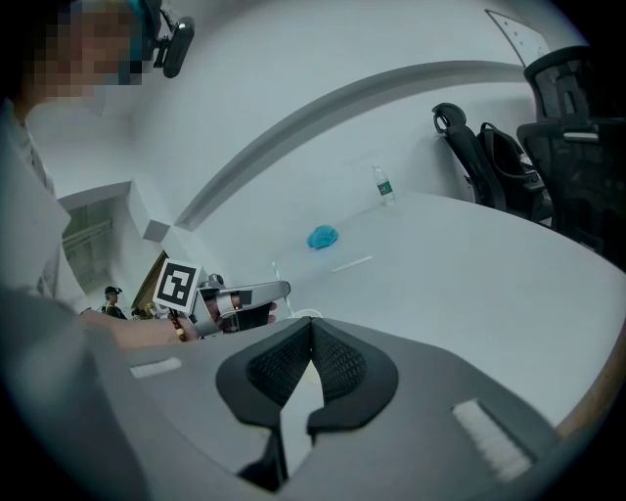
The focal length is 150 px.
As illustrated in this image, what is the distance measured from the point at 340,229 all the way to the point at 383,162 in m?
0.573

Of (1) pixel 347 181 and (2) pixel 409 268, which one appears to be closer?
(2) pixel 409 268

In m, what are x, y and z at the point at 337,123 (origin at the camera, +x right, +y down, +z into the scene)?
(0.163, -0.819, 0.802)

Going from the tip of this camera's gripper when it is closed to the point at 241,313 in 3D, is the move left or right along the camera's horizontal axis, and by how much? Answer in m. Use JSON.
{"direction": "left", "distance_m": 0.108}

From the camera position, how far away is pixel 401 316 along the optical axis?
20.8 cm

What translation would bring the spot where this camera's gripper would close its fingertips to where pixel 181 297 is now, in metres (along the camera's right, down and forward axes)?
(-0.160, 0.011, 0.039)

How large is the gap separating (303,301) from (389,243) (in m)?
0.304

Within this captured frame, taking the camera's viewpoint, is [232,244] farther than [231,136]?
Yes

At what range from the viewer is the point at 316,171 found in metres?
0.937

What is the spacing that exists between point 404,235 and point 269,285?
403 mm

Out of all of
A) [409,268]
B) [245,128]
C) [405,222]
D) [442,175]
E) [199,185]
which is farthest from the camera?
[199,185]

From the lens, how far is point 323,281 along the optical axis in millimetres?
433

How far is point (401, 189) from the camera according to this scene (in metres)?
0.904

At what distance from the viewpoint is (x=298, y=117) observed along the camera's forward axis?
2.505 ft

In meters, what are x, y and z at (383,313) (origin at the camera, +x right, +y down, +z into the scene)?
(0.124, 0.116, 0.233)

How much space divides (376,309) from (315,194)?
0.894 meters

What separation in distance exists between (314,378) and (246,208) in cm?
116.6

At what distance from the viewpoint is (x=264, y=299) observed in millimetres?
202

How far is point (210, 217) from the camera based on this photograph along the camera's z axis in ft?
3.830

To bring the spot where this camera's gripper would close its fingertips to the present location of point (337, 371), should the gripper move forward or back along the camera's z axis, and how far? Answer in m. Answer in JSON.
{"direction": "back", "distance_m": 0.036}

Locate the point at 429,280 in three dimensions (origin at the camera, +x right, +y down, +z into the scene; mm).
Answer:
(217, 60, 230)

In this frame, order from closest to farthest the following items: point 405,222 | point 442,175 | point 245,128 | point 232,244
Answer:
point 405,222 → point 245,128 → point 442,175 → point 232,244

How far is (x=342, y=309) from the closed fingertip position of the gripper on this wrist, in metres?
0.216

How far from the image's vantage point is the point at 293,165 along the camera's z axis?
3.081 ft

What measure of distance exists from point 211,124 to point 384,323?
140.7 centimetres

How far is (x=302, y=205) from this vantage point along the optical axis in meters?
1.033

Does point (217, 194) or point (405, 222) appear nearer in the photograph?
point (405, 222)
